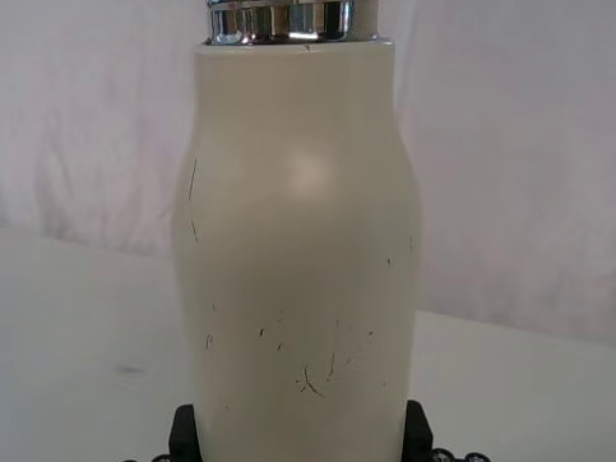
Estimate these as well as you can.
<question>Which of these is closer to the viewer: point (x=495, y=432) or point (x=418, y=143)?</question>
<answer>point (x=495, y=432)</answer>
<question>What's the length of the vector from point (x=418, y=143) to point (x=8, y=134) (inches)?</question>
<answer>approximately 19.8 inches</answer>
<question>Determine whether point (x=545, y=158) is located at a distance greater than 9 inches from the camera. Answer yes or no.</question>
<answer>yes</answer>
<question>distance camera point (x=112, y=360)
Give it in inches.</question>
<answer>approximately 13.5 inches</answer>
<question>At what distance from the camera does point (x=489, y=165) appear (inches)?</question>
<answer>approximately 16.8 inches</answer>
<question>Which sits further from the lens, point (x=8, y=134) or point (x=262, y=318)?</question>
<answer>point (x=8, y=134)</answer>
